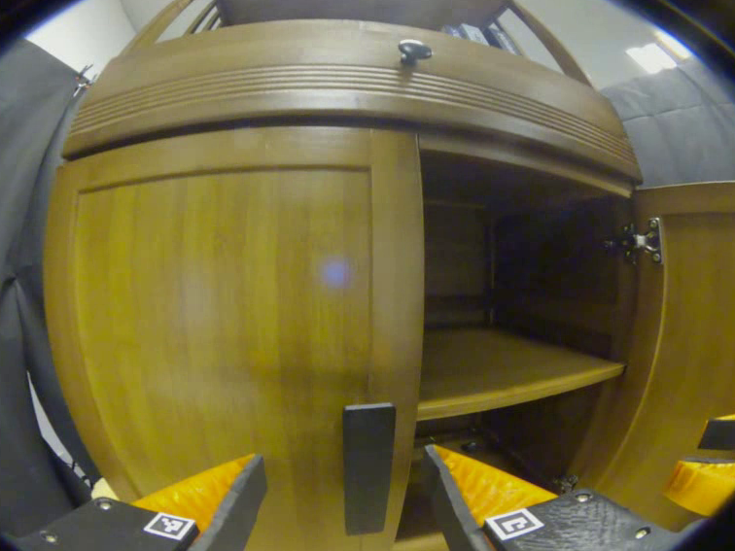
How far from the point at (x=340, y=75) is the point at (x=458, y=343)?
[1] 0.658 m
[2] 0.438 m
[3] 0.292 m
[2] 0.438 m
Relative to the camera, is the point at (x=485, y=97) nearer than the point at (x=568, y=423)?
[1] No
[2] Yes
[2] Yes
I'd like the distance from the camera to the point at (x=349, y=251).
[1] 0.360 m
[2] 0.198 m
[2] 0.198 m
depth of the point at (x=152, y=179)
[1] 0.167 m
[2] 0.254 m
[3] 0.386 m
[1] 0.167 m
